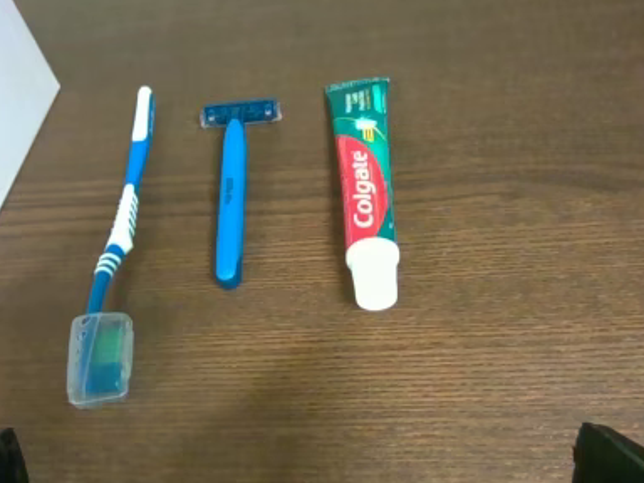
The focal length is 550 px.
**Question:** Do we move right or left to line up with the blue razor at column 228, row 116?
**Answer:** left

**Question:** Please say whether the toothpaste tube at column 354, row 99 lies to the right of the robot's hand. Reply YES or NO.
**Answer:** YES

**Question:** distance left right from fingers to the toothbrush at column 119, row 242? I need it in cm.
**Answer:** left: 8

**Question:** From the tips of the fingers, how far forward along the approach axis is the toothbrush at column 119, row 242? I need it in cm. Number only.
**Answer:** 16

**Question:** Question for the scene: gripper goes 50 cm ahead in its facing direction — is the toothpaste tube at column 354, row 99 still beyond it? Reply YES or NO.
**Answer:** NO

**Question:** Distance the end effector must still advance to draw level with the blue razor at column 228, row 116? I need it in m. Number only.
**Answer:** 0.23

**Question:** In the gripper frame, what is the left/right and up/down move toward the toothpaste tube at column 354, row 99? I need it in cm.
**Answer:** right: 3, up: 3

